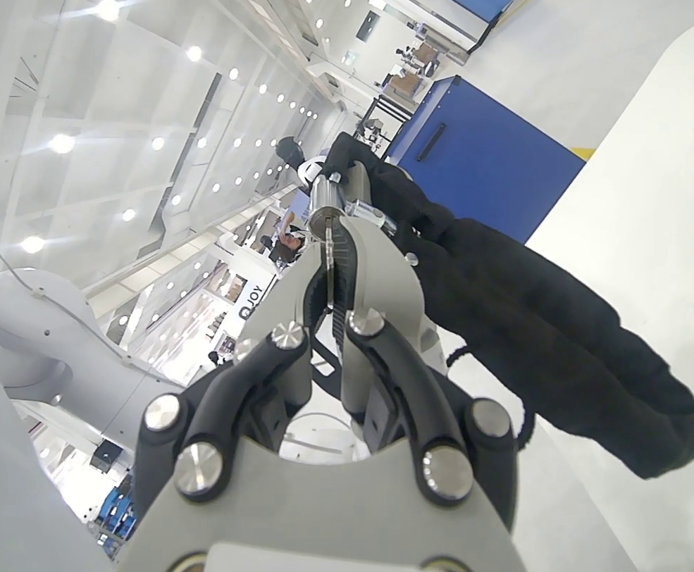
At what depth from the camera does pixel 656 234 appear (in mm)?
407

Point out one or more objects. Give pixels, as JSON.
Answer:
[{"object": "keyhole", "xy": [323, 214]}, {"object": "key", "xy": [330, 247]}]

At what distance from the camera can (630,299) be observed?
0.401 m

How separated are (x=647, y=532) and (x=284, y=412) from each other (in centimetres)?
34.6

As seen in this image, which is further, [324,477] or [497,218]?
[497,218]

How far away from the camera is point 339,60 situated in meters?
5.543

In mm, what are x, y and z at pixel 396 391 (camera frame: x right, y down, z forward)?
(11, 23, 79)

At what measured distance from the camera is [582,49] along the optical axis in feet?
7.277

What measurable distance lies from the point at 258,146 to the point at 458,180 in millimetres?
5328

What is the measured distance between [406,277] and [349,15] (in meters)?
6.946

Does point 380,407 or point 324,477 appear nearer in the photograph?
point 324,477

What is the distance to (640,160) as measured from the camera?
480mm

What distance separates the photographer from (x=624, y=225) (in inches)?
17.90

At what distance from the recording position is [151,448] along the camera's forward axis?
6.6 cm

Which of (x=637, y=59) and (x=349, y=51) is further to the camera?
(x=349, y=51)

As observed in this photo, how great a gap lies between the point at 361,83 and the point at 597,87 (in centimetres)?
459.5

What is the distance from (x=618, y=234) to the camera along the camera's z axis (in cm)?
45.8

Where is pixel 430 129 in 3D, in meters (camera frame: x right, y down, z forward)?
(0.287, -0.524, 1.115)
